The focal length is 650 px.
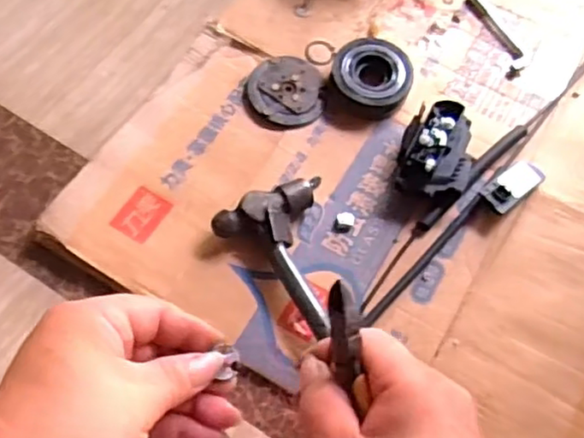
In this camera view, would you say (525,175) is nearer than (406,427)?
No

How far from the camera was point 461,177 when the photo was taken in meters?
0.765

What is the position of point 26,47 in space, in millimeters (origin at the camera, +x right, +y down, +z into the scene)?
(-363, -235, 901)

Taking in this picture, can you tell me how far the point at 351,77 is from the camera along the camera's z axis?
2.762 ft

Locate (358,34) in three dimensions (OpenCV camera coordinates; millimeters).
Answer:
(93, -258, 909)

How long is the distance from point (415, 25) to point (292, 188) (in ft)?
1.094

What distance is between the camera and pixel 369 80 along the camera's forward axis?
2.798 ft

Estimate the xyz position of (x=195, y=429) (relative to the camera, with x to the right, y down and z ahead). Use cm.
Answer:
(-4.7, 10.3, 32.2)

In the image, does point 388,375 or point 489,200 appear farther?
point 489,200

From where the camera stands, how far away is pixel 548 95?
0.864 metres

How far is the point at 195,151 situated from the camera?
808 millimetres

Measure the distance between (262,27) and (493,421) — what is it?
0.575 m

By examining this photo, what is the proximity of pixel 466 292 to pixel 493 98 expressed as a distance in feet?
0.926

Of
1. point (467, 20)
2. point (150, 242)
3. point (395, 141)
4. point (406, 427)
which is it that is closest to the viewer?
point (406, 427)

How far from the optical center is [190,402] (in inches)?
12.77

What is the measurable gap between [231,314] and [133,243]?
0.472 feet

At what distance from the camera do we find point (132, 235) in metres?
0.754

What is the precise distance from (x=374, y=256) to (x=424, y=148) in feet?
0.461

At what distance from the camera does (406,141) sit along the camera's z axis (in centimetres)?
79.4

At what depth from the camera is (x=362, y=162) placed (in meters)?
0.822

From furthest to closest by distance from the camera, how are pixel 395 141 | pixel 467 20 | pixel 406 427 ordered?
pixel 467 20, pixel 395 141, pixel 406 427

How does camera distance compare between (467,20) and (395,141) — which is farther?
(467,20)

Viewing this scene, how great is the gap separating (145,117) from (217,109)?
0.296 feet
